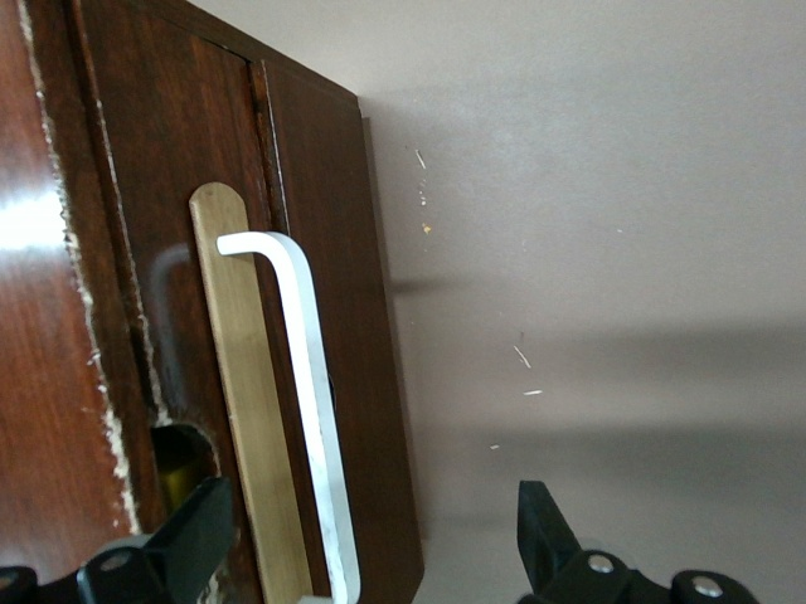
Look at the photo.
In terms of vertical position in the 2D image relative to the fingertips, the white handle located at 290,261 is further up.
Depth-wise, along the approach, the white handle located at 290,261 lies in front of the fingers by 2 centimetres.
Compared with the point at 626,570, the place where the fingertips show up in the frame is higher.
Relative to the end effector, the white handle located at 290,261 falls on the left.
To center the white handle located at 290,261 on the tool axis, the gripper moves 3 centimetres left and 8 centimetres up.
